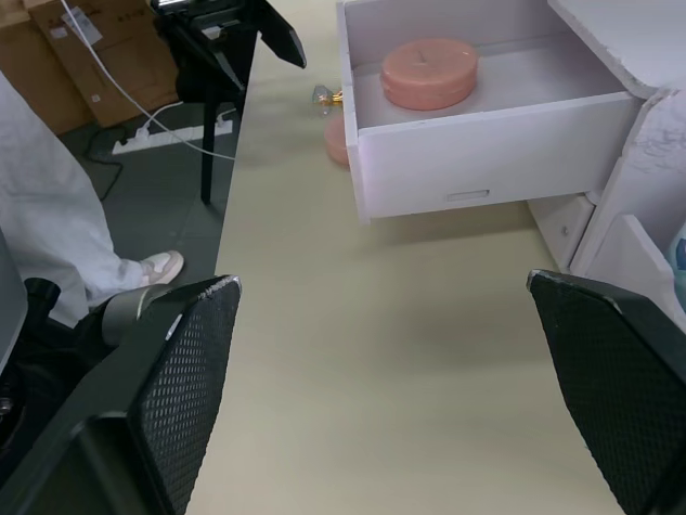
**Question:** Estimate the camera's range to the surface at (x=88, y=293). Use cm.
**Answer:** 102.7

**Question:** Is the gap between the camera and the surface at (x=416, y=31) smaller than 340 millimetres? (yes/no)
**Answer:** yes

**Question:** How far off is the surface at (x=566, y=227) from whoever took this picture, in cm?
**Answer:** 22.2

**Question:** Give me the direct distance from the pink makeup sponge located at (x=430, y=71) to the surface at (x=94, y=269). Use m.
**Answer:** 1.029

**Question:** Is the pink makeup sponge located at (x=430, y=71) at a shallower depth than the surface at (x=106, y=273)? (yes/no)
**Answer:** yes

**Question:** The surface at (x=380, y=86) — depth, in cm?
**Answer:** 26.3

